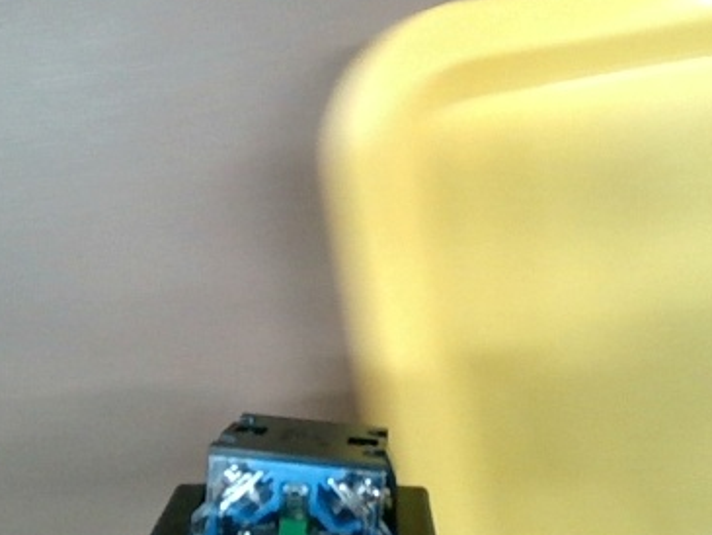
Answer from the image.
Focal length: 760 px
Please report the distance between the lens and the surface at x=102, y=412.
23.2 cm
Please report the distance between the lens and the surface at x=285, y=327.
22.7 cm
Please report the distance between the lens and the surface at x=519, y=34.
18.5 cm
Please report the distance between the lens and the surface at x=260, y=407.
23.2 cm
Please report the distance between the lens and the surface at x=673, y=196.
22.2 cm
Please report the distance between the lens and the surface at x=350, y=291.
22.5 cm
